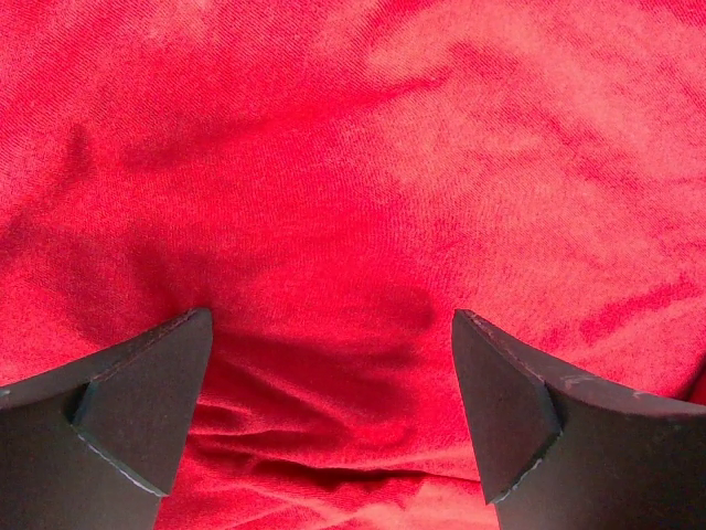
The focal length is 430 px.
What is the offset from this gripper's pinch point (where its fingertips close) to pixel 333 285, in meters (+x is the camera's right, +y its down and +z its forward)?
(0.001, -0.011, 0.008)

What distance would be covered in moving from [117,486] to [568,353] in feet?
0.60

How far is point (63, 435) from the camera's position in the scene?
7.4cm

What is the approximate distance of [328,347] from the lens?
167 millimetres

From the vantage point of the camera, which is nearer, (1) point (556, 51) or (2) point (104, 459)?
(2) point (104, 459)

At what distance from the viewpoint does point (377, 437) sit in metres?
0.19

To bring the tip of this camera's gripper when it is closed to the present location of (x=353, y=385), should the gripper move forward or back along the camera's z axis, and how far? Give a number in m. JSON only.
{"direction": "forward", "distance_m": 0.027}

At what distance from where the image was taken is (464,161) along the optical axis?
14.8cm

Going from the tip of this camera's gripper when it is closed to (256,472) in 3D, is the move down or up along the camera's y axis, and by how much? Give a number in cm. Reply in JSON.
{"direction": "down", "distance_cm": 6.6}

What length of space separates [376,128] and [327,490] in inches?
5.82

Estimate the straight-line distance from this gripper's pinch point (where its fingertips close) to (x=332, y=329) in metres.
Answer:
0.02

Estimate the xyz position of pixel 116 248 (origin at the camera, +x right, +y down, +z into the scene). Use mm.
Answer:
(-72, -6, 136)

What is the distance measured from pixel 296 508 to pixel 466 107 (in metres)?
0.18

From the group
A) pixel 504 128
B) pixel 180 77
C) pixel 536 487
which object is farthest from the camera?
pixel 504 128

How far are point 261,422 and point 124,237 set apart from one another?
8.6 cm

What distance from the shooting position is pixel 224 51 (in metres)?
0.12

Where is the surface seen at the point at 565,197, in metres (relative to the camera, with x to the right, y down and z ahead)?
(0.083, -0.027, 0.162)

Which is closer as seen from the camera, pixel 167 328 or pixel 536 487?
pixel 536 487

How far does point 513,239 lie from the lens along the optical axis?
165 mm

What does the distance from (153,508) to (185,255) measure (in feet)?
0.24

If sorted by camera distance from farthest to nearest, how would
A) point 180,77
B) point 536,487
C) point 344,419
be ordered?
point 344,419 > point 180,77 > point 536,487

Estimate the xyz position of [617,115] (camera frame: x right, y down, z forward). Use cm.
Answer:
(9.7, -5.5, 15.3)

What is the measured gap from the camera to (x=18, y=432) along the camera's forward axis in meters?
0.06

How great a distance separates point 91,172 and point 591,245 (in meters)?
0.18

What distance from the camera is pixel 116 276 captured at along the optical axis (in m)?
0.14

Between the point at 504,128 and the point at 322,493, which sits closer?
the point at 504,128

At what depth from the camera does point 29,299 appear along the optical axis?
13.6 cm
